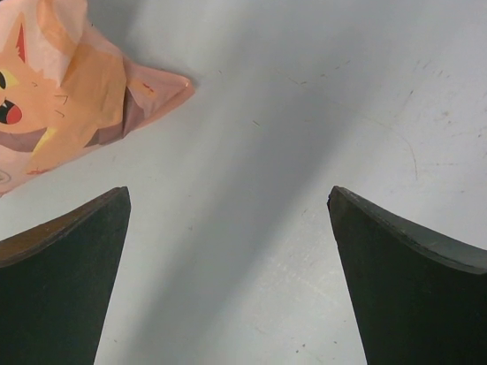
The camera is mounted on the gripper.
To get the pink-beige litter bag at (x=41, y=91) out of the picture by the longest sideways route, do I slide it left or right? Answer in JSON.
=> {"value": "right"}
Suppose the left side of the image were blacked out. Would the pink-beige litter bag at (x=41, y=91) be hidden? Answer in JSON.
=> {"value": "yes"}
